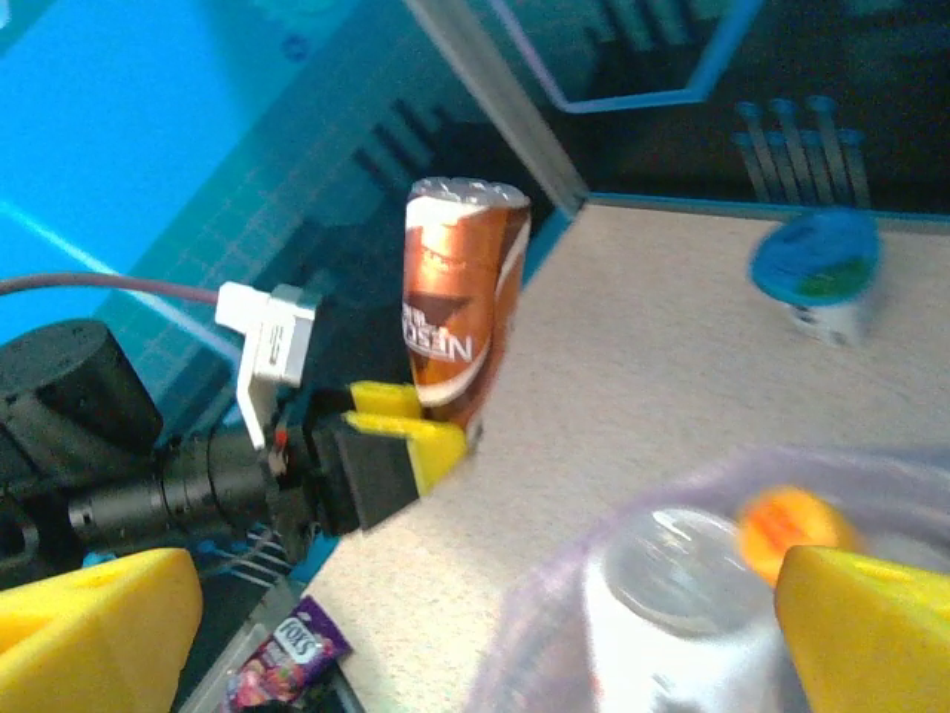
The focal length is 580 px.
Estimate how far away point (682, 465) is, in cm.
55.7
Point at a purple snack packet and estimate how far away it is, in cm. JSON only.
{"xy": [308, 642], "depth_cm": 68.2}
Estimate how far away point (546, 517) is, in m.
0.618
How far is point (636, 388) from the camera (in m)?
0.640
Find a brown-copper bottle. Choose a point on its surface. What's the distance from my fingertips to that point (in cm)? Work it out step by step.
Where the fingertips would meet: at (485, 578), depth ≈ 9.3 cm
Brown-copper bottle: at (466, 226), depth ≈ 25.9 cm
Ahead = object depth - fingertip depth = 25.9 - 9.3 = 16.6 cm
Right of the fingertips ≈ -0.6 cm
Down from the fingertips ≈ -9.5 cm
Straight-line distance = √(ahead² + right² + down²) = √(16.6² + (-0.6)² + (-9.5)²) = 19.1 cm
